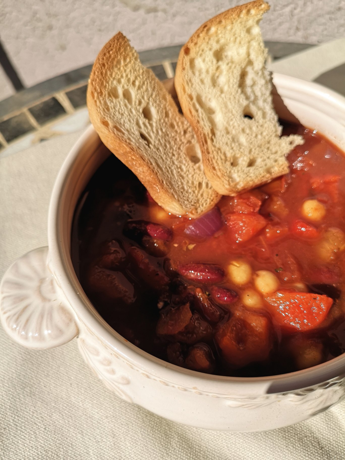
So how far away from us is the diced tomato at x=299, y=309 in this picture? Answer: Roughly 0.285 m.
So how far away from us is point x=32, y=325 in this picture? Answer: Roughly 0.273 m.
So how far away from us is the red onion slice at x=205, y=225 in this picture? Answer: Roughly 0.313 m.
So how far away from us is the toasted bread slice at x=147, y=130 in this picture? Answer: Roughly 0.314 m.
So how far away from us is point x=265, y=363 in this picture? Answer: Roughly 0.275 m.
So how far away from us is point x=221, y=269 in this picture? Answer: Roughly 0.299 m.
